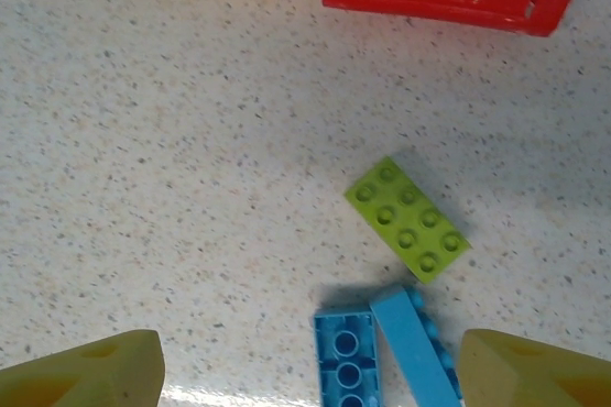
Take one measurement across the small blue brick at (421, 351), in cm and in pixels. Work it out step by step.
Real size ≈ 2.3 cm
Opposite edges: (398, 363), (440, 343)
Size in the image = √((440 − 398)² + (363 − 343)²) = 47 px
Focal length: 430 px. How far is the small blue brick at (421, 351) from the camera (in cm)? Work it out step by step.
Distance = focal length × real size / size in the image = 430 × 2.3 / 47 = 21.0 cm
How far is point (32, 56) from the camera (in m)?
0.282
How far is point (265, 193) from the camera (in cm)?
25.5
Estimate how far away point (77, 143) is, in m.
0.273
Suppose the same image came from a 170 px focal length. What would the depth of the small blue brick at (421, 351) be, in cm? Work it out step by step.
Distance = focal length × real size / size in the image = 170 × 2.3 / 47 = 8.3 cm
